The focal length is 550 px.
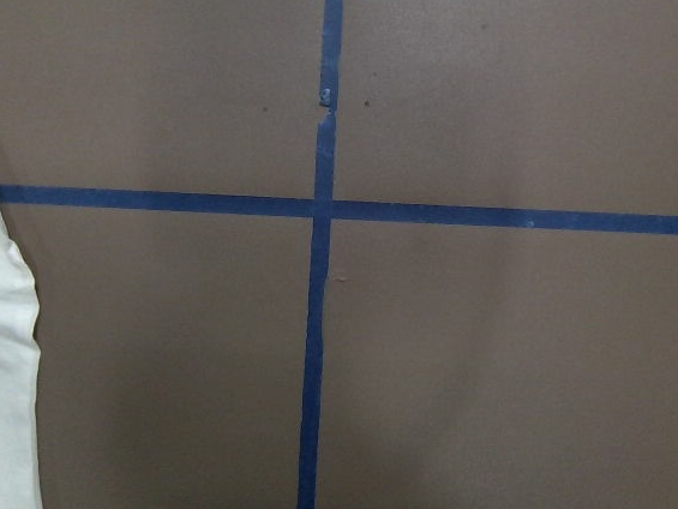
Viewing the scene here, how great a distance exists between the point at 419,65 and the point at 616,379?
7.95 inches

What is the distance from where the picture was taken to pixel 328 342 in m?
0.303

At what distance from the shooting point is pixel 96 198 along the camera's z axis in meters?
0.305

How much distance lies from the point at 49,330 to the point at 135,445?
79 mm

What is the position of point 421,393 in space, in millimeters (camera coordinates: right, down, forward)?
(45, 76, 302)

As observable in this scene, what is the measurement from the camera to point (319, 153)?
300mm

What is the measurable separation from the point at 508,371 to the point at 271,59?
213mm

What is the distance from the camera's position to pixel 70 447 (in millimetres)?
308

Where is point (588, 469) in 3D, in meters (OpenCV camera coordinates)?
(0.137, 0.118, 0.300)

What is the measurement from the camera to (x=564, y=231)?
0.975 feet

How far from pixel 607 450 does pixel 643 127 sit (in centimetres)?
17.7

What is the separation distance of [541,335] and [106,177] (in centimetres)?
25.2

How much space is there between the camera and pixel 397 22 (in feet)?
0.975

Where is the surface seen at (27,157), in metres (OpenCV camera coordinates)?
(-0.170, -0.053, 0.305)

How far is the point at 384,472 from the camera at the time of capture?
30.4 centimetres

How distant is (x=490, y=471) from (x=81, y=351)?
0.234 m

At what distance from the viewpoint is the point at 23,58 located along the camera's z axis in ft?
0.998

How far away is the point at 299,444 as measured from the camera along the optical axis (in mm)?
305
